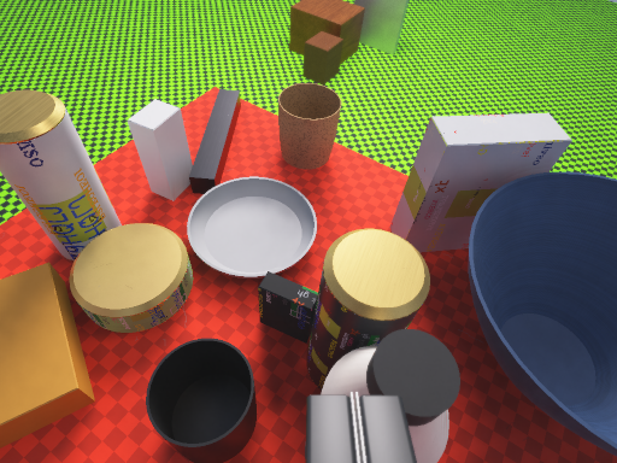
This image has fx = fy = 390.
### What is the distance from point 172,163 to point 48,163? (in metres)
0.116 meters

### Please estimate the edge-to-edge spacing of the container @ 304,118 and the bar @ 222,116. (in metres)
0.055 meters

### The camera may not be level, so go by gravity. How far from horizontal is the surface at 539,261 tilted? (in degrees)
56°

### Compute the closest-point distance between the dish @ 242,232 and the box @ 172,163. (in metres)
0.031 meters

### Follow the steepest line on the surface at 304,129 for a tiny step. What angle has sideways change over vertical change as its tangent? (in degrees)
1°

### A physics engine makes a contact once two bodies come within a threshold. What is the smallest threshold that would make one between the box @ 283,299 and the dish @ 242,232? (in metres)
0.020 meters

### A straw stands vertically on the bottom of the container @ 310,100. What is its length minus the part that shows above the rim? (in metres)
0.064 meters

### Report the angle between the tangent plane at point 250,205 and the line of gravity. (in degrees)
90°

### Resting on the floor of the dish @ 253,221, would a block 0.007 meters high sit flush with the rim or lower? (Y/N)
Y

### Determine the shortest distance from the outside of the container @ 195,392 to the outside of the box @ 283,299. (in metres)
0.045 meters

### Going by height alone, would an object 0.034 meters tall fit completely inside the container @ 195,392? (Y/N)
Y

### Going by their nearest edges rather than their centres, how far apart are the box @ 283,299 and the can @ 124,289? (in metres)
0.062 meters

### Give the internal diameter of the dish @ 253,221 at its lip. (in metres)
0.110 meters

